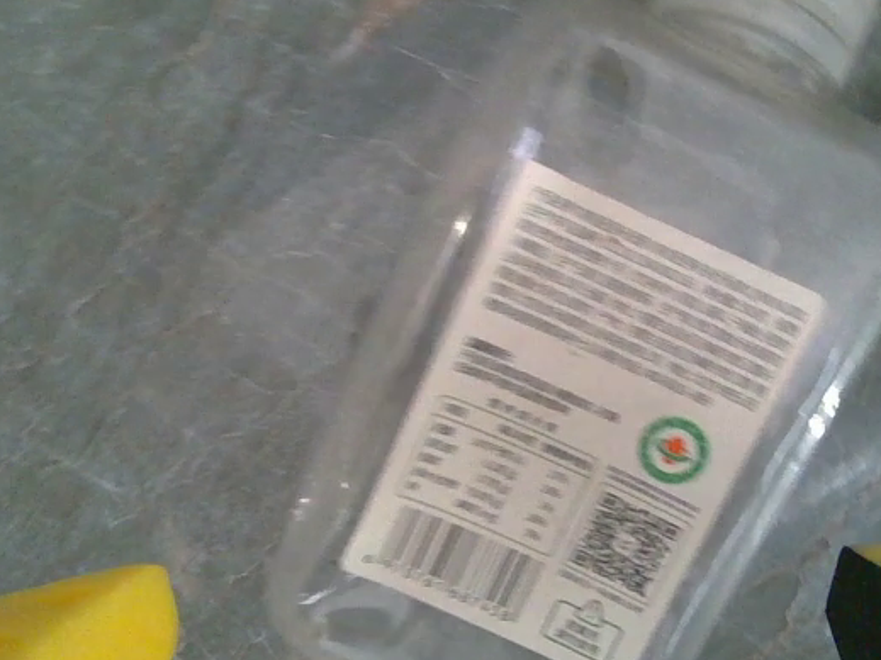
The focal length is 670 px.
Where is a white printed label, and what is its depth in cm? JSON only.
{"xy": [613, 360], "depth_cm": 12.2}
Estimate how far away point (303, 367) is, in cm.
17.7
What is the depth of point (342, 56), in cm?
16.4
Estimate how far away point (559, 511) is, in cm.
12.6
